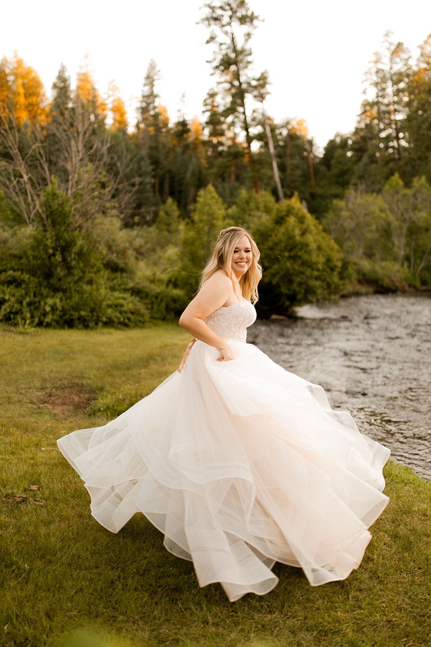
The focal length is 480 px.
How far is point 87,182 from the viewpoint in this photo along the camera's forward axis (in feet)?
54.8

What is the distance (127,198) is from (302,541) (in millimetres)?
19548

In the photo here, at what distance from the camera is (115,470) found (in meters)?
3.84

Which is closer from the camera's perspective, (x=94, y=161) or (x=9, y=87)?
(x=94, y=161)

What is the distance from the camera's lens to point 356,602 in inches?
123

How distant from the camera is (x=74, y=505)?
431cm

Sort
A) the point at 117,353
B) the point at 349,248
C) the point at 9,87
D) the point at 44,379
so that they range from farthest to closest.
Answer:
the point at 9,87
the point at 349,248
the point at 117,353
the point at 44,379

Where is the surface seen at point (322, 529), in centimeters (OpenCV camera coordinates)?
(69, 134, 309)

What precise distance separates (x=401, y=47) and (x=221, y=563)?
52563 mm

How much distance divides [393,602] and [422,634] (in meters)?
0.29

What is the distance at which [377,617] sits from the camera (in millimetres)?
2990

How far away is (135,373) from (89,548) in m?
5.69

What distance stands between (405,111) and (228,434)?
50.4 m

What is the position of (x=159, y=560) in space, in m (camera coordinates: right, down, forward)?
(-0.42, 1.78, 3.58)

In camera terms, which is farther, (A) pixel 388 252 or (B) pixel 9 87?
(B) pixel 9 87

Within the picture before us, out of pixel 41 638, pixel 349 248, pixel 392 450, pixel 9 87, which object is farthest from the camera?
pixel 9 87

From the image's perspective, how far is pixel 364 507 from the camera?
3.30 metres

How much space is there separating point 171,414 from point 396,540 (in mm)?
2098

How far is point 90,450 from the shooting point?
13.6 ft

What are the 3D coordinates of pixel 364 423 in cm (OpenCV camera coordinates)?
(224, 151, 720)

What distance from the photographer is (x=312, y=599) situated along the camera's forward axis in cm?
313

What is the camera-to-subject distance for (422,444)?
636 centimetres

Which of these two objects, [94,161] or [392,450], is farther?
[94,161]
